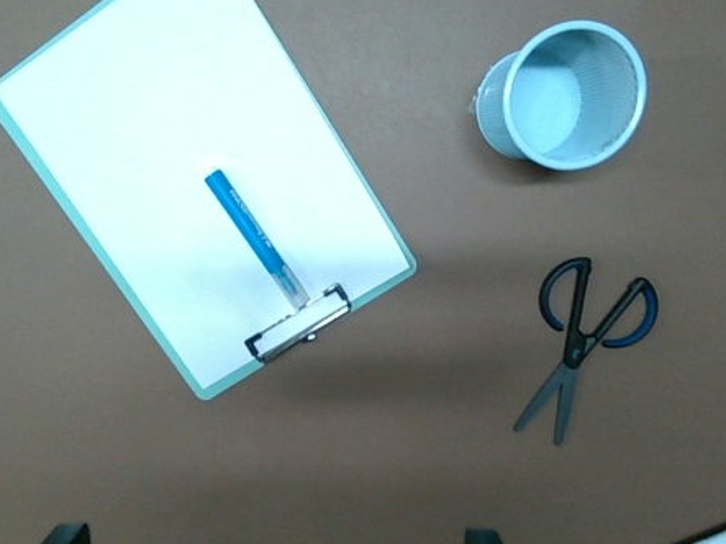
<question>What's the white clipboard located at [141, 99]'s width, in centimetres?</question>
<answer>22.0 cm</answer>
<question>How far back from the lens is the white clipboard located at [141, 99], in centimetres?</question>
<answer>50.1 cm</answer>
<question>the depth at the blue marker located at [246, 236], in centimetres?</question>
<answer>51.1 cm</answer>
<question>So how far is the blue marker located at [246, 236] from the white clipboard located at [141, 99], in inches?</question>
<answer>5.4 in</answer>
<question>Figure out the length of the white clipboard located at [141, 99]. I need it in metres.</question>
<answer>0.313 m</answer>
